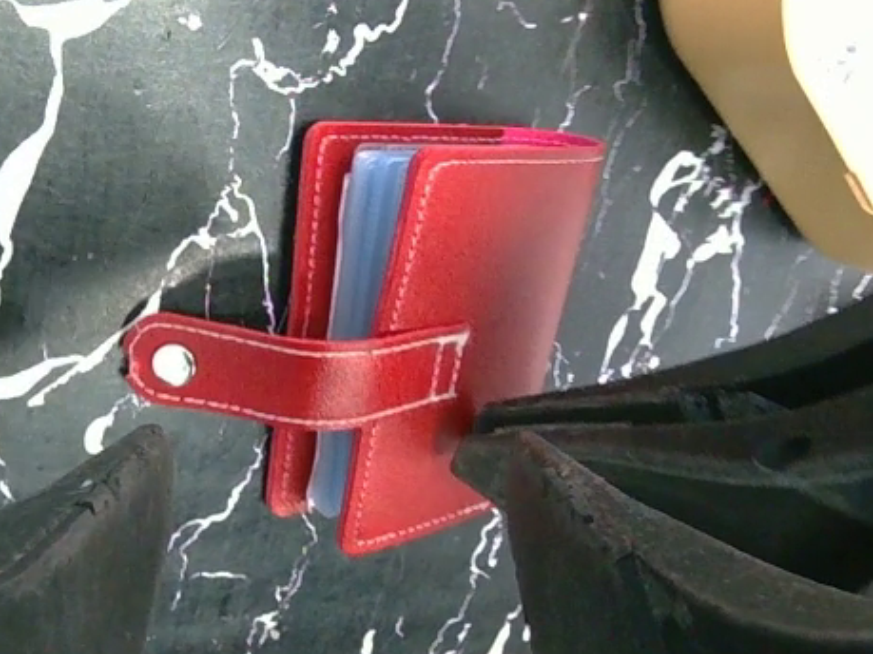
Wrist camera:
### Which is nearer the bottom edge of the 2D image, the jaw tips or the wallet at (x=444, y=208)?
the jaw tips

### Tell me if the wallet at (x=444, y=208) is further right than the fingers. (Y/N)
Y

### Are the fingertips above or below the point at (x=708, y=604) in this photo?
above

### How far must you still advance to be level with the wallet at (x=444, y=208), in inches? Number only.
2.2

